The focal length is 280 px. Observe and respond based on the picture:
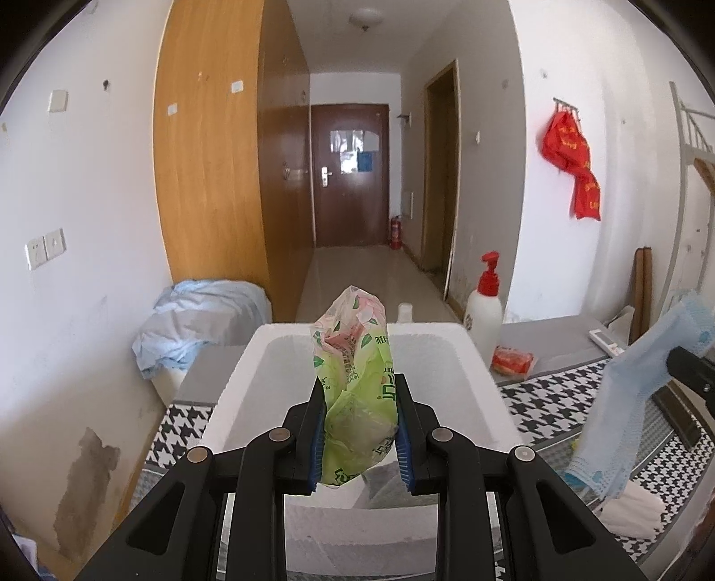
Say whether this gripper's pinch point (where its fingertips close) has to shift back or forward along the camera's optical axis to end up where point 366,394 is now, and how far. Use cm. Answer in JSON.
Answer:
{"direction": "back", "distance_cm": 3.6}

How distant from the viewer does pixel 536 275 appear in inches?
51.51

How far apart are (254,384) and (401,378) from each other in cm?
11.0

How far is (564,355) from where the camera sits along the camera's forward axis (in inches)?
16.56

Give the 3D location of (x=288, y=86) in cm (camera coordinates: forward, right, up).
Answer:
(150.4, -53.3, 169.5)

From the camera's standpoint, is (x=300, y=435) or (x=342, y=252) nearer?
(x=300, y=435)

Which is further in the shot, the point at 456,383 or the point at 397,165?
the point at 397,165

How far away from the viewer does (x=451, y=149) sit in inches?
82.55

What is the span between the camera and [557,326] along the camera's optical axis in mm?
508

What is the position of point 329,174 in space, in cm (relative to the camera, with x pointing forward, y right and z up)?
(332.9, -40.1, 181.1)

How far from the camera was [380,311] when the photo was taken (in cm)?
12.0

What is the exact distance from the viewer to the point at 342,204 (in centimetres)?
353.0

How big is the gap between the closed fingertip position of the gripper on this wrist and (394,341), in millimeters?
98

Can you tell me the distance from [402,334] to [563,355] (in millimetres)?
412

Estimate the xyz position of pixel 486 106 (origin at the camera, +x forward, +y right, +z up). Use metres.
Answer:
(1.199, 0.772, 1.248)

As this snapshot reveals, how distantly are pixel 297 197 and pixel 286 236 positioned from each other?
672 millimetres

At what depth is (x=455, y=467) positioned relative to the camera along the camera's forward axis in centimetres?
6.4

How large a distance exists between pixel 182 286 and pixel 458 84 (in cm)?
227.5

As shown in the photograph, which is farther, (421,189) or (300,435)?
(421,189)

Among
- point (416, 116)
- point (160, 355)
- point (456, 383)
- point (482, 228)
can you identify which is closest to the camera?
point (456, 383)

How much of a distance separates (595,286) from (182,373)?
2426 mm

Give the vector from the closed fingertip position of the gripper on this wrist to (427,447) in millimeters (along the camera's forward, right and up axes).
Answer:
(-55, 21, -7)

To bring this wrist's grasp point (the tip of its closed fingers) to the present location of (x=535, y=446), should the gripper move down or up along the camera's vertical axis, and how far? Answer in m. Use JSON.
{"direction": "down", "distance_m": 0.138}

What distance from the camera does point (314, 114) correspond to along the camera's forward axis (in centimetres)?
290.3

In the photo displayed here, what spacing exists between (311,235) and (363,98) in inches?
80.24

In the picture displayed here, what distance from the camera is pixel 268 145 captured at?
3.893 ft

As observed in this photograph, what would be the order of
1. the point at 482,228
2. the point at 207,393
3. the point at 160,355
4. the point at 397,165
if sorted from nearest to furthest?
1. the point at 207,393
2. the point at 160,355
3. the point at 482,228
4. the point at 397,165
